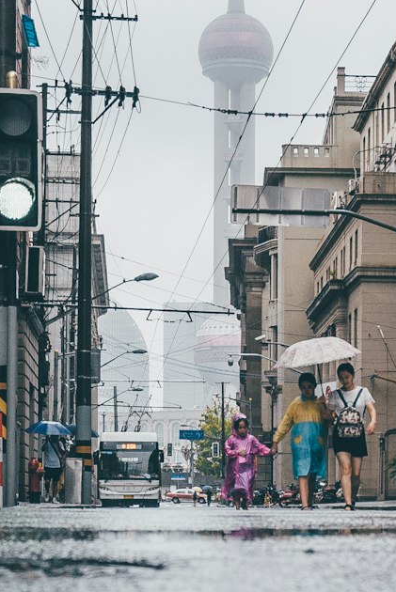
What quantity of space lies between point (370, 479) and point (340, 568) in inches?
2536

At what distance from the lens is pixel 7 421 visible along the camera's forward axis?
51.5 feet

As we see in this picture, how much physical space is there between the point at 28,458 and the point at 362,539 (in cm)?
4638

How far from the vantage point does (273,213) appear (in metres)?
46.8

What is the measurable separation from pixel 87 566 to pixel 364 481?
215 feet

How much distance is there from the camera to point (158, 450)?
5325 centimetres

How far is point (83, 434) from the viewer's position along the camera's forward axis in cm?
3068

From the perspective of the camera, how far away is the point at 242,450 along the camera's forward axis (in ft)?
68.4

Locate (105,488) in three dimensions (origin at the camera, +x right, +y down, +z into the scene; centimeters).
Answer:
(-323, 675, 5165)

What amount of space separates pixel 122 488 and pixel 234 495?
29.4 m

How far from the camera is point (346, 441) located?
1696 cm

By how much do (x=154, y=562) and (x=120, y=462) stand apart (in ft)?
164

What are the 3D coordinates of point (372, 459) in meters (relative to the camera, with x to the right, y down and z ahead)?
(8.08, 7.63, 68.05)

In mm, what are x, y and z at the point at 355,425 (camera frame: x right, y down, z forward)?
(1819, 1499, 16982)

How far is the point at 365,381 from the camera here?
221 ft

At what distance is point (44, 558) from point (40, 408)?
59.9 metres

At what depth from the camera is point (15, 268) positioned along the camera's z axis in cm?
1532

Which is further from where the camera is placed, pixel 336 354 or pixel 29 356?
pixel 29 356

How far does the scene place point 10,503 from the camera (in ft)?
53.4
